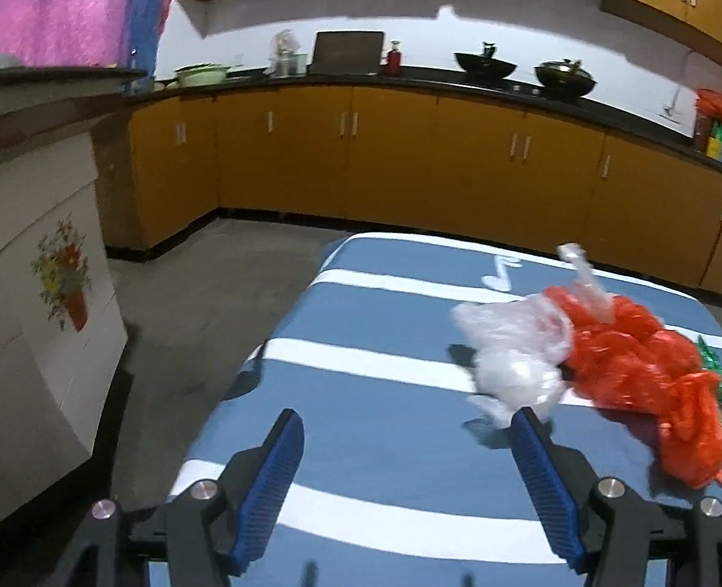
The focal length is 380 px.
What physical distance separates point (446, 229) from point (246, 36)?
1842mm

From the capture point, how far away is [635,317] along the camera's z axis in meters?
0.226

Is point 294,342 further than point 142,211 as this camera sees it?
No

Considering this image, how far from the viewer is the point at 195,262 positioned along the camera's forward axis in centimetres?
157.0

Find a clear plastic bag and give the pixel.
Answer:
[517, 346]

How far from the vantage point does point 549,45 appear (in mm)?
1548

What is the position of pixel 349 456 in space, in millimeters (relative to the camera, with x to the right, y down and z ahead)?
(-9, 98, 212)

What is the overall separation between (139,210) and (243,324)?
79.8cm

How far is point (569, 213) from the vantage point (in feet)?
4.880

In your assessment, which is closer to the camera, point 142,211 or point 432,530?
point 432,530

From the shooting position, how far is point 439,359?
0.962 feet

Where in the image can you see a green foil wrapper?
(715, 366)

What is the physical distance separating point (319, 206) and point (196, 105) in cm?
83.4

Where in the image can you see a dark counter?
(623, 118)

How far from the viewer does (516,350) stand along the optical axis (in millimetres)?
233

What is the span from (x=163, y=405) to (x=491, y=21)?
89.91 inches

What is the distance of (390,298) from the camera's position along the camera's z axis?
0.372m

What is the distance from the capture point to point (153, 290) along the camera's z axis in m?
1.365

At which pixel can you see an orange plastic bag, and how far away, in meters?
(648, 370), 0.206 meters

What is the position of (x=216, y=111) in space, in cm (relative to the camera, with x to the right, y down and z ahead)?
(-77.3, -95.2, 168.6)

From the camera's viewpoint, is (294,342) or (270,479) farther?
(294,342)
